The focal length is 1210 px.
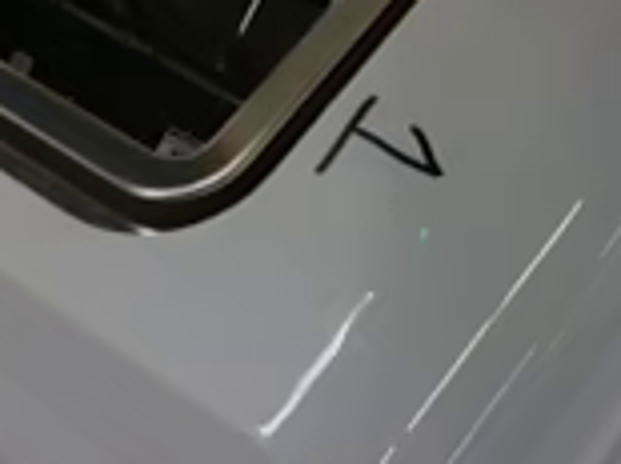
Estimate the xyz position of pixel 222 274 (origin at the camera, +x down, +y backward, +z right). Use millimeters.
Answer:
(6, -159, -12)

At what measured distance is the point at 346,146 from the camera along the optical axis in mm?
165

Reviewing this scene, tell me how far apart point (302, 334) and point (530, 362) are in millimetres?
29

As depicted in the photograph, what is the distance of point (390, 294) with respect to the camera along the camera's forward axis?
154 millimetres

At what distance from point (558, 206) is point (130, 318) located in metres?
0.058

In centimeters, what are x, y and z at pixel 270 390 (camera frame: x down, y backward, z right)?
(2.0, -15.1, -0.5)

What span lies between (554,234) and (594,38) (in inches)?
1.22

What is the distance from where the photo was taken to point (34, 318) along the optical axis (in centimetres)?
16.7

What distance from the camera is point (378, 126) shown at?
166 mm

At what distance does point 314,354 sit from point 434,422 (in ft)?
0.056

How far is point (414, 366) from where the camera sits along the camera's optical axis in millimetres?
150

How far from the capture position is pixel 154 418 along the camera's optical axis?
0.537 feet

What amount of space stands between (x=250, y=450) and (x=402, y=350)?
0.073ft

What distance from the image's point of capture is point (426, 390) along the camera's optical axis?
149 mm

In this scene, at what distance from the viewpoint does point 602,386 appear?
0.161 metres

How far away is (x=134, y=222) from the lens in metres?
0.165

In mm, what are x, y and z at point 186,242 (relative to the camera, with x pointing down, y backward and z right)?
(1, -162, -17)

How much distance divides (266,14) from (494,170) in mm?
57
